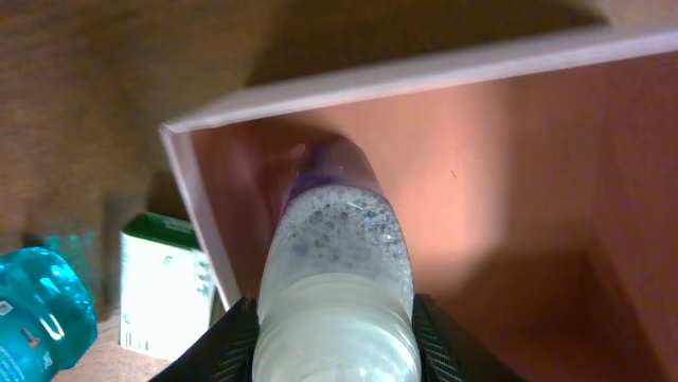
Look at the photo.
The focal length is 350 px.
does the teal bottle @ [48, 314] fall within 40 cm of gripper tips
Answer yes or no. yes
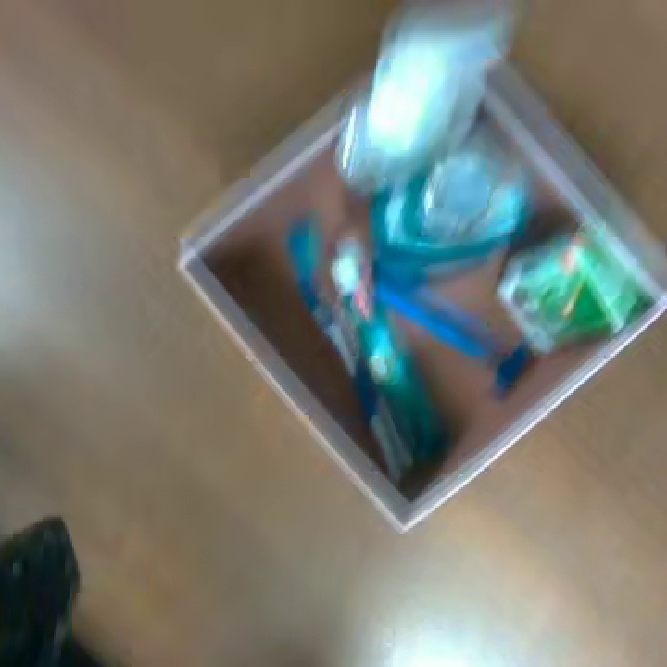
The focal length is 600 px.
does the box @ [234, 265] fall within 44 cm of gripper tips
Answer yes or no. yes
